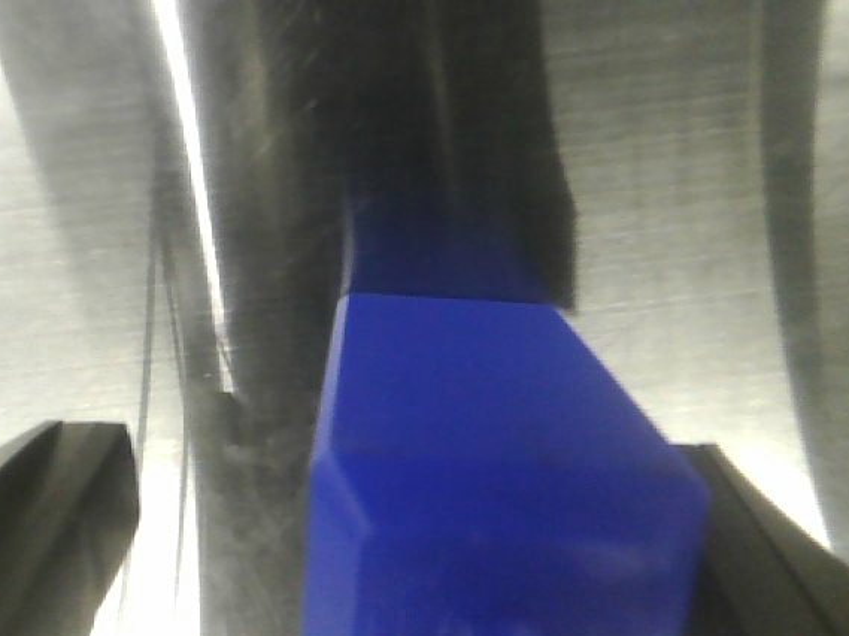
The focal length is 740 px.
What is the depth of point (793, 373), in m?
0.155
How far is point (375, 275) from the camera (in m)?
0.150
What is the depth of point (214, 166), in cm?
14.1
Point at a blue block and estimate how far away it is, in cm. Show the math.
Position in the image: (506, 521)
Opposite edges: (311, 503), (701, 524)
Apparent size = √((701 − 311)² + (524 − 503)²) = 391 px
True size ≈ 4.2 cm
Distance from the camera = focal length × true size / apparent size = 740 × 4.2 / 391 = 7.9 cm
